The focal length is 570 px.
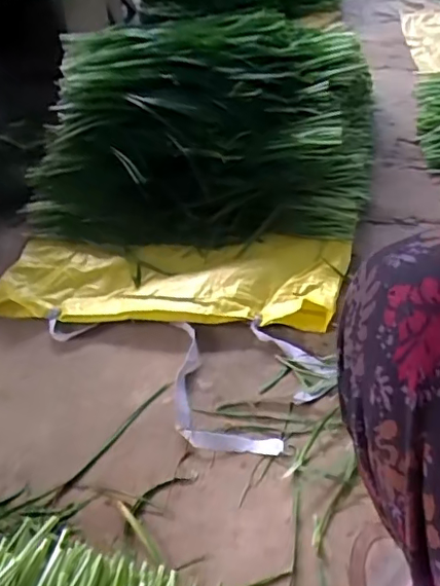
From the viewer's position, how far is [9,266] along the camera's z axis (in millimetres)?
927

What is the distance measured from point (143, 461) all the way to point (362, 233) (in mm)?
524

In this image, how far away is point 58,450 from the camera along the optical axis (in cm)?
72.9

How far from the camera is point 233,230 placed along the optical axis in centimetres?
95.0

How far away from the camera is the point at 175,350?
2.662ft

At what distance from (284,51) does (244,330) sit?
499mm

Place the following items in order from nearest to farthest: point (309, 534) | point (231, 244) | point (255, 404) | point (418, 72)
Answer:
1. point (309, 534)
2. point (255, 404)
3. point (231, 244)
4. point (418, 72)

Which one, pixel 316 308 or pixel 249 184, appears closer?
pixel 316 308

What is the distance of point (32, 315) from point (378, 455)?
673mm

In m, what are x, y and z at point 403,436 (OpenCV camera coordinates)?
(0.095, 0.074, 0.291)

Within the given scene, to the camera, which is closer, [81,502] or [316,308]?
[81,502]

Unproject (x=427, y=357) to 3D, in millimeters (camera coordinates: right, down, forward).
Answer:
(104, 32, 282)

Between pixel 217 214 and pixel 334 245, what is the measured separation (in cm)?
19.8

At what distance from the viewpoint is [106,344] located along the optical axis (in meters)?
0.835

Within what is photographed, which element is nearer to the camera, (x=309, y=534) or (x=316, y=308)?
(x=309, y=534)

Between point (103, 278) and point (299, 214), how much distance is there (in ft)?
1.092

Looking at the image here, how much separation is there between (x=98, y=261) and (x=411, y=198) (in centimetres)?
55.9

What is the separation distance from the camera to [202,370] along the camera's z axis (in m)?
0.788

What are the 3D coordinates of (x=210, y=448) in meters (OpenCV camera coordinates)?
(-0.012, 0.193, 0.706)

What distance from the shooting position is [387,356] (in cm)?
29.7

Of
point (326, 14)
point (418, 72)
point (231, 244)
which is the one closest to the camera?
point (231, 244)

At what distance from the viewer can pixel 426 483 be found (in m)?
0.281

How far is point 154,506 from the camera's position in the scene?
0.663m
